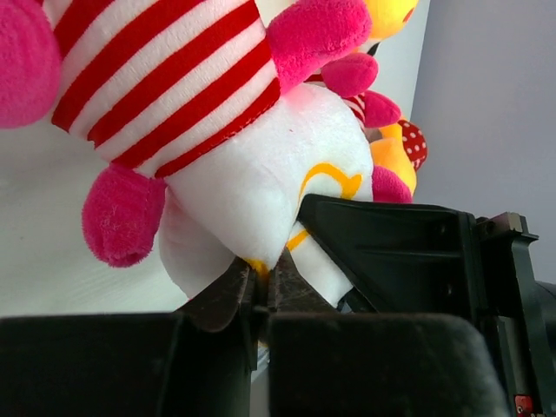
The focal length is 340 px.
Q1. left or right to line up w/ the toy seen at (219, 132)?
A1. Left.

